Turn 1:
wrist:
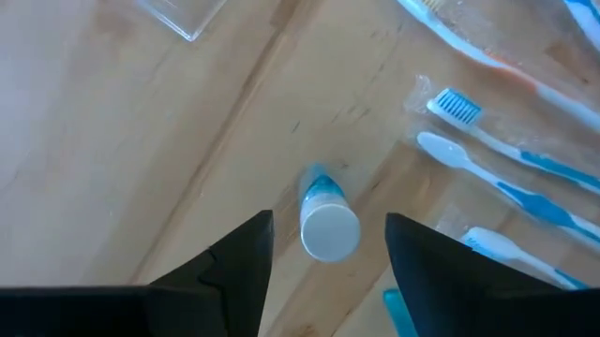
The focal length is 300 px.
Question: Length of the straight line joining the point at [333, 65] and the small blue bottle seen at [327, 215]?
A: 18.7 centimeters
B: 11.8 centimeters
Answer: B

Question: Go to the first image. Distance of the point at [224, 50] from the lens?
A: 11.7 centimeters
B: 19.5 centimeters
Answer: B

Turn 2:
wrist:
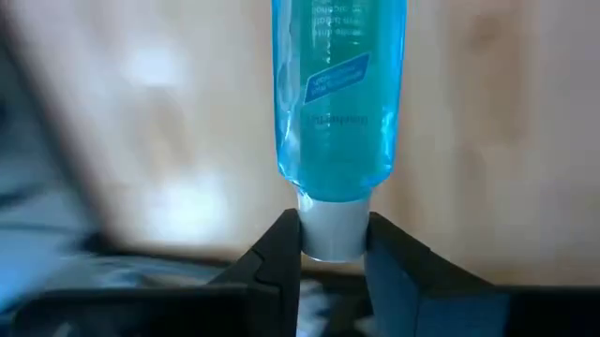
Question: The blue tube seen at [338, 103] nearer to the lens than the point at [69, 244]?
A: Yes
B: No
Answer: A

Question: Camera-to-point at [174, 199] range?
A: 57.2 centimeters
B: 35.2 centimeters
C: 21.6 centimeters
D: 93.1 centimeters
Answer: B

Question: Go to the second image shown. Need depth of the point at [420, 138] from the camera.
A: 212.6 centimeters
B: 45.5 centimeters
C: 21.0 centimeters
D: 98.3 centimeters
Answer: C

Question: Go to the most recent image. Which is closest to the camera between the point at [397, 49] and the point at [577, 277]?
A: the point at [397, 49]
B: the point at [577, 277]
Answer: A

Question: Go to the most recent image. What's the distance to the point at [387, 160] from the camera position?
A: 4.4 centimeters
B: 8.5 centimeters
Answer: B

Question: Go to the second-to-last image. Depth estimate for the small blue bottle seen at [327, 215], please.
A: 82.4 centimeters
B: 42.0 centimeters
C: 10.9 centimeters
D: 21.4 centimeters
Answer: C

